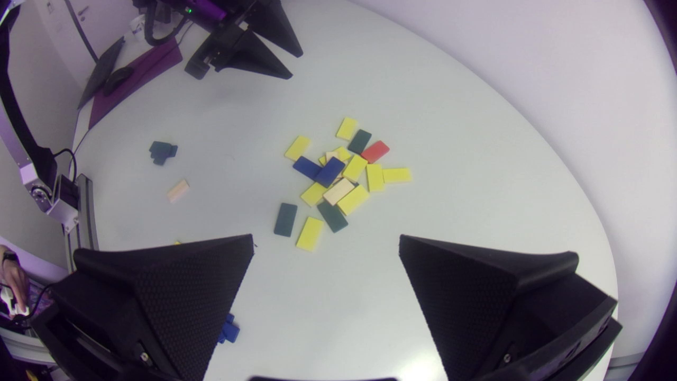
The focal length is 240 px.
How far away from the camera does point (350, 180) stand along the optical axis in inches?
12.68

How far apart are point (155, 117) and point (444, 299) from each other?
0.552 m

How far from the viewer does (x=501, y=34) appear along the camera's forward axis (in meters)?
0.369

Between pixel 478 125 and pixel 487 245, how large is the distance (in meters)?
0.229

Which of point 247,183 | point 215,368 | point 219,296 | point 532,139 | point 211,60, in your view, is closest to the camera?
point 219,296

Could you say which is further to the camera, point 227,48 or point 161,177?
point 161,177

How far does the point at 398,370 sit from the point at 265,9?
1.454 feet

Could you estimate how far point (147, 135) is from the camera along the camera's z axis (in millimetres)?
380

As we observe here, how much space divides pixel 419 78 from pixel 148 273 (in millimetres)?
516

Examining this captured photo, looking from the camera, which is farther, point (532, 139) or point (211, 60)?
point (532, 139)

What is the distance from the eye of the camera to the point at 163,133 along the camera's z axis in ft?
1.250

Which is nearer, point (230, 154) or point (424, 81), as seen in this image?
point (230, 154)

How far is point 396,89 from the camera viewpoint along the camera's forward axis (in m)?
0.423

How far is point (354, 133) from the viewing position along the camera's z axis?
0.370 m

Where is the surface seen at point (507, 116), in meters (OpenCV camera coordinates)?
(0.383, -0.134, 0.405)

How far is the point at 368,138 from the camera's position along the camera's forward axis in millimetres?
360

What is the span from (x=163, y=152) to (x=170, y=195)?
79 mm

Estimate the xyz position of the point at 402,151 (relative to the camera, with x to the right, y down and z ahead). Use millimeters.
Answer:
(110, -41, 355)

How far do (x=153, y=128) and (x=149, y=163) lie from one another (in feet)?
0.293

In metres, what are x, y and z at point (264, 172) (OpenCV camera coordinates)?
(-0.093, -0.009, 0.338)

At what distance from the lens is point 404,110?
39.6 centimetres

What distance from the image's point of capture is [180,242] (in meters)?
0.285

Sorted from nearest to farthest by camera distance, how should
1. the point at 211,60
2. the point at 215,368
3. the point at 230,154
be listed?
the point at 211,60 → the point at 215,368 → the point at 230,154
